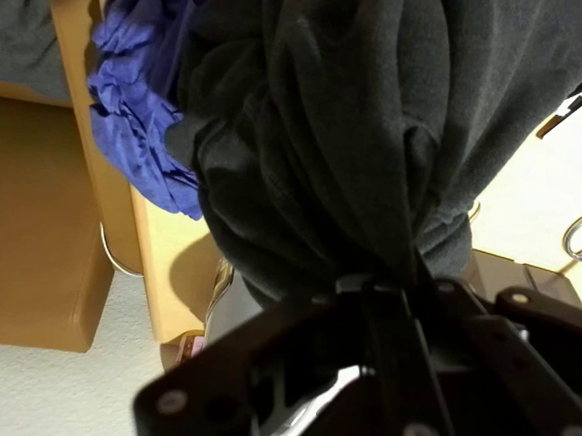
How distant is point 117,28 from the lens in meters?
0.409

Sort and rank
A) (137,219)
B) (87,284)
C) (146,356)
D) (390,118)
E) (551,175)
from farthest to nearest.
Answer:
(146,356) → (87,284) → (137,219) → (551,175) → (390,118)

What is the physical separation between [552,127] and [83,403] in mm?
1054

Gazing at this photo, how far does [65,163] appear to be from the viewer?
3.135 ft

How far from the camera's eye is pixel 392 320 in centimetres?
10.3

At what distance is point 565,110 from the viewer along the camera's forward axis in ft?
1.637

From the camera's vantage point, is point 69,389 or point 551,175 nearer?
point 551,175

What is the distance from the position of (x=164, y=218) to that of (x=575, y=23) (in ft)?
2.047

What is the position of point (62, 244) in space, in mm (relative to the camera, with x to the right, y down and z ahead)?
(-457, 53, 908)

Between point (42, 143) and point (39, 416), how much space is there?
1.924ft

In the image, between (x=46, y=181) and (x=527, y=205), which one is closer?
(x=527, y=205)

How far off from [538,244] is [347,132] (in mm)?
668

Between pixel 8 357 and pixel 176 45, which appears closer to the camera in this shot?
pixel 176 45

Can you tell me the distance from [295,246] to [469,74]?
0.089 metres

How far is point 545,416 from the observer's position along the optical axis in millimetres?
71

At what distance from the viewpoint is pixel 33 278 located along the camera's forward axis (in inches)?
34.63

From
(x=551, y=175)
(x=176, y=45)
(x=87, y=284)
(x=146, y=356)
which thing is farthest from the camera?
(x=146, y=356)

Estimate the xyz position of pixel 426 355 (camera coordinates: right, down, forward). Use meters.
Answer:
(0.028, 0.028, 0.091)

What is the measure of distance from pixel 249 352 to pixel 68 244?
0.922m

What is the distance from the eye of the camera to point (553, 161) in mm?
562

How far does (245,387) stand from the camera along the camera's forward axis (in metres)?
0.091

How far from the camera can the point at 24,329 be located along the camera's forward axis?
2.850ft

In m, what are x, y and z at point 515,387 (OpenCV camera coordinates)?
(0.041, 0.031, 0.079)
